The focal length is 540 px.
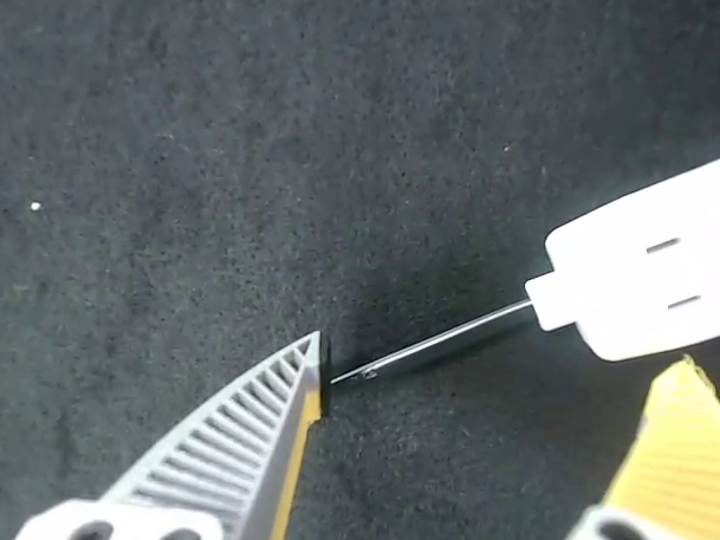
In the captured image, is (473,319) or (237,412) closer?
(237,412)

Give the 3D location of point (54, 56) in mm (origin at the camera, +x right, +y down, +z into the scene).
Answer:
(-74, -52, 130)

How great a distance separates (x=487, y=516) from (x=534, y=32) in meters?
0.12

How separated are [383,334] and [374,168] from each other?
0.132ft

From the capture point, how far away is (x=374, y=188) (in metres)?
0.13

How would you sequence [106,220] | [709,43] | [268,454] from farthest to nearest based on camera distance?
[106,220] > [709,43] > [268,454]

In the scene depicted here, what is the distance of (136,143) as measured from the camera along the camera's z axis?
13.1cm

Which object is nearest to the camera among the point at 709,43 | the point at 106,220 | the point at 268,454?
the point at 268,454

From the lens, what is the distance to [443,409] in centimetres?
13.3

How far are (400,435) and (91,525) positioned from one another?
0.08 meters

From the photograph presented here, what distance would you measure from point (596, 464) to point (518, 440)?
19mm

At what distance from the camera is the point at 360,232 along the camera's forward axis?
128 millimetres

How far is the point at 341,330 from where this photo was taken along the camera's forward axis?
133 mm

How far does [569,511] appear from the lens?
0.13 metres

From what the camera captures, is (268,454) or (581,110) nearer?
(268,454)

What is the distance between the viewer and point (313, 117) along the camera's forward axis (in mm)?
125

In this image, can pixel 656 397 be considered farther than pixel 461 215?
No

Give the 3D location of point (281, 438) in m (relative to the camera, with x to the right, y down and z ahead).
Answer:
(-0.014, 0.030, 0.096)

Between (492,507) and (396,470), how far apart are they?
25 mm

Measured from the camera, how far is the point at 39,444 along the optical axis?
149mm

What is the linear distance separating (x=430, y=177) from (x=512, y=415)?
6.1 cm

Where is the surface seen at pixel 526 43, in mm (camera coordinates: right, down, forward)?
(36, -49, 117)

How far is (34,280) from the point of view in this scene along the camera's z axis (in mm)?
140
